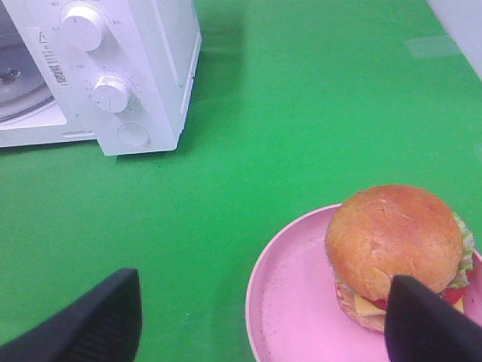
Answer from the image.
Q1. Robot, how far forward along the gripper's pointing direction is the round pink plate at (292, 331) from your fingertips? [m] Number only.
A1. 0.191

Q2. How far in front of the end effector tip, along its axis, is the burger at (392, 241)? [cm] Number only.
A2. 16.0

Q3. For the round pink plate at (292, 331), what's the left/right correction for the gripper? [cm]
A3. right by 2.6

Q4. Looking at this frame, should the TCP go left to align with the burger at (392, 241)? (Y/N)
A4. N

